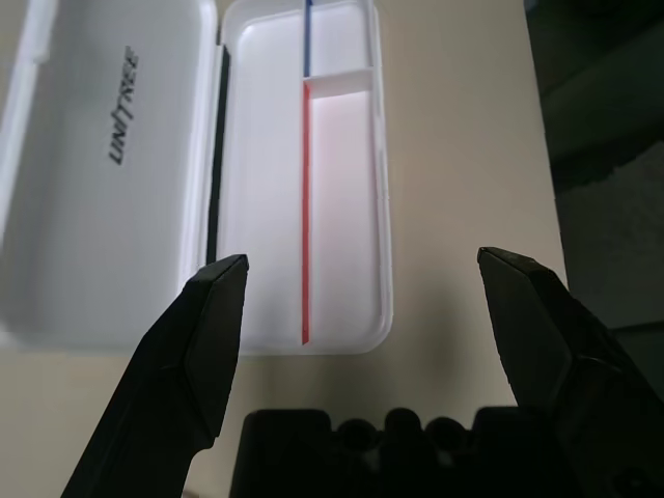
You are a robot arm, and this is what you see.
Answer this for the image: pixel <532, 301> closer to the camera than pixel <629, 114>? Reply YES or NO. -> YES
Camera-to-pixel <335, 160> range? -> approx. 7.9 in
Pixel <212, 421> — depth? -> approx. 3.6 in
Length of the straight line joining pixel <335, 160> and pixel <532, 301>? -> approx. 5.2 in
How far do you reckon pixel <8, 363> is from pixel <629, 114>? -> approx. 17.6 in
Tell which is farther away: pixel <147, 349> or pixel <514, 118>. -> pixel <514, 118>
